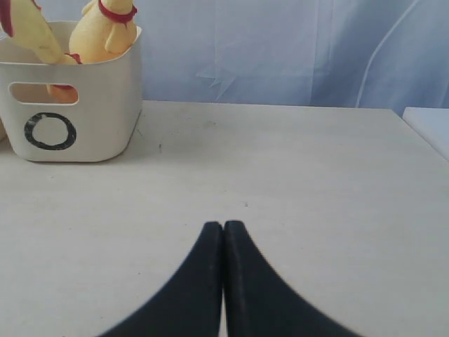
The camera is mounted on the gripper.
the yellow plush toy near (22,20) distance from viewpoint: 12.5 in
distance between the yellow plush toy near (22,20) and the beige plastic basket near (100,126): 6.5 in
